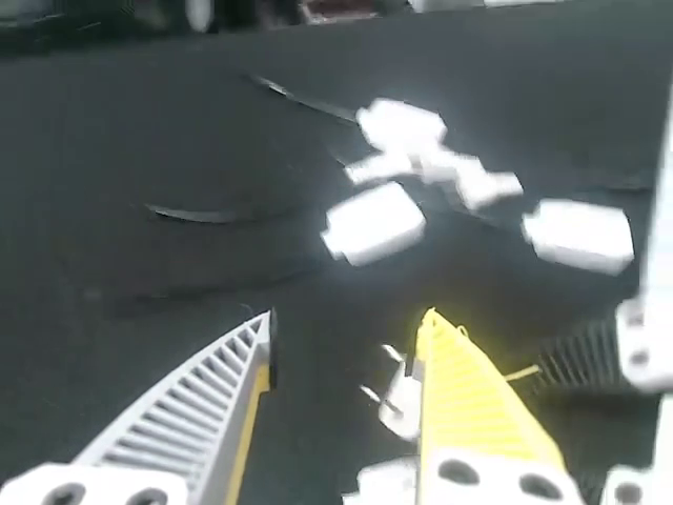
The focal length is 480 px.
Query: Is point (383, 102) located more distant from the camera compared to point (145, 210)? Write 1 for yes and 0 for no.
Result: 1
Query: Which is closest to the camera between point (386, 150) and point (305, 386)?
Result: point (305, 386)
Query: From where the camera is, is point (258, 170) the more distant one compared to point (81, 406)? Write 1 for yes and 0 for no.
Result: 1
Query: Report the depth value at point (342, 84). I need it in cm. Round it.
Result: 36
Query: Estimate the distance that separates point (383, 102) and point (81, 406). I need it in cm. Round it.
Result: 27
